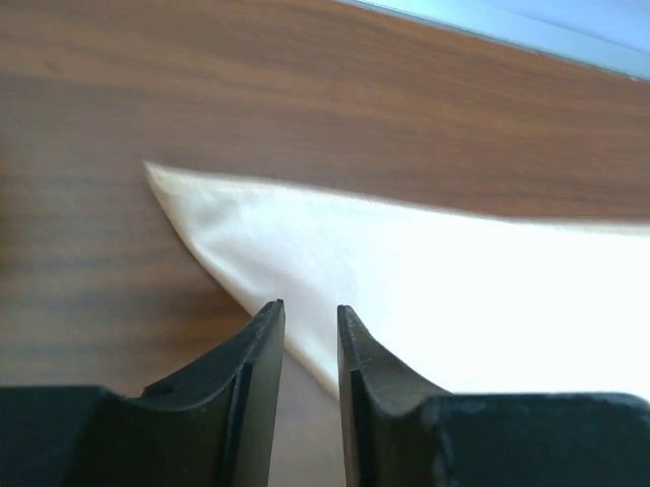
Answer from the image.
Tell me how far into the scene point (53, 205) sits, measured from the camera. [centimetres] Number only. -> 16.1
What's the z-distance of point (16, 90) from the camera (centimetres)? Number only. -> 15.7
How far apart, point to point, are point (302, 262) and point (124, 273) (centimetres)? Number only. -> 8.0
